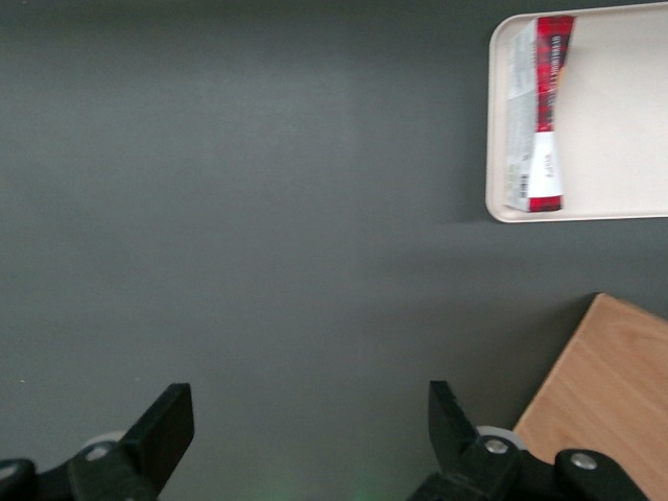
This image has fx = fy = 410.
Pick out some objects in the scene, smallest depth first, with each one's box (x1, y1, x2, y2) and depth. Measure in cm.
1. red and white box: [506, 16, 575, 212]; 43.5 cm
2. brown wooden board: [515, 294, 668, 501]; 50.0 cm
3. white plastic tray: [486, 2, 668, 222]; 52.9 cm

